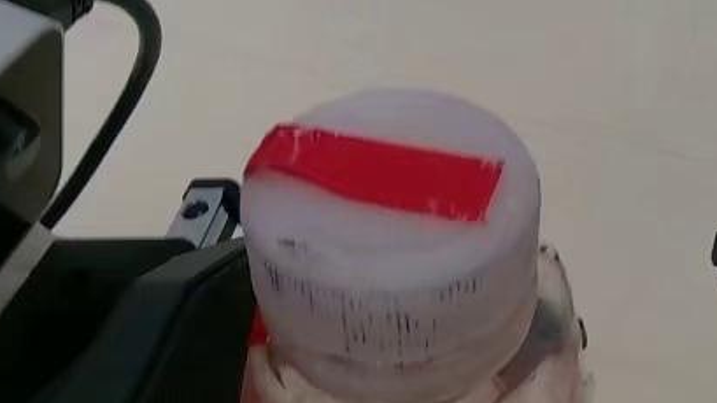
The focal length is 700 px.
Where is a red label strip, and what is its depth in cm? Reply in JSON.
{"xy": [395, 176], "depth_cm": 8.7}
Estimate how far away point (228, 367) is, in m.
0.09
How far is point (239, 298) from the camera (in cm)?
9.0
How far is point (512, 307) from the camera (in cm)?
8.8
